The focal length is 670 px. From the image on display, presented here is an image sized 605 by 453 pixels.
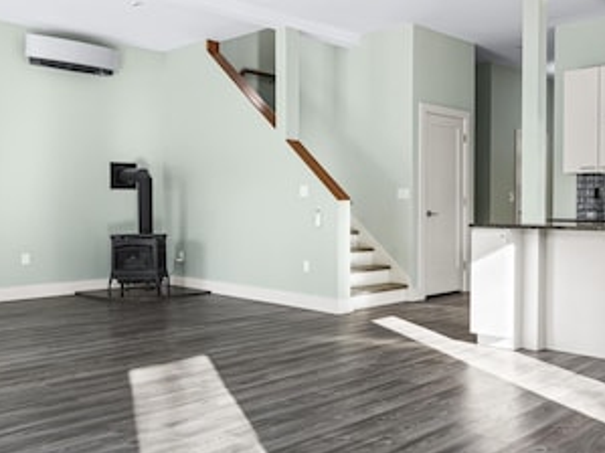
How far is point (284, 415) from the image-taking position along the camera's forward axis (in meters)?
3.48

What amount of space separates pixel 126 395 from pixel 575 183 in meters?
5.05

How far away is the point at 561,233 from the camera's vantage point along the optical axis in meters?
4.56

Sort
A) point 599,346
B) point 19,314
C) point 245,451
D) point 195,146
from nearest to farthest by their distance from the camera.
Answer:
point 245,451
point 599,346
point 19,314
point 195,146

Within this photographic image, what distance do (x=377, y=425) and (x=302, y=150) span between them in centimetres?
449

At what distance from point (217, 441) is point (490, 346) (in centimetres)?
246

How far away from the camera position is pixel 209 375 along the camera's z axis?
434 centimetres

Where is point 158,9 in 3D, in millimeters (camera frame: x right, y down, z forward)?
(-1427, -2223, 6998)

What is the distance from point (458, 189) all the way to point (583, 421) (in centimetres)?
492

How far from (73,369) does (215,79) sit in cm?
448

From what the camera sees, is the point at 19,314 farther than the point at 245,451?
Yes

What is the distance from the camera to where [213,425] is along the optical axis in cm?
337

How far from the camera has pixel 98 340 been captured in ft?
18.2

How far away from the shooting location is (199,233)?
338 inches

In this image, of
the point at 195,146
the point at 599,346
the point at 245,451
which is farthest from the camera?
the point at 195,146

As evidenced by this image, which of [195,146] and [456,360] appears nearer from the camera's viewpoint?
[456,360]

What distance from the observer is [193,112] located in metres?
8.53

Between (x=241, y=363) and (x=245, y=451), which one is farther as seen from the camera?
(x=241, y=363)

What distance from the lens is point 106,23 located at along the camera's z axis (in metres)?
7.66

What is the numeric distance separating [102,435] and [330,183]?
4078mm

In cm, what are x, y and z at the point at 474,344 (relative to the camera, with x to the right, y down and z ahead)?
(131, 90, 495)

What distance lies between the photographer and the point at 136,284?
8549mm

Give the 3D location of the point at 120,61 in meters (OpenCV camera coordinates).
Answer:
(-2.18, -2.03, 8.52)
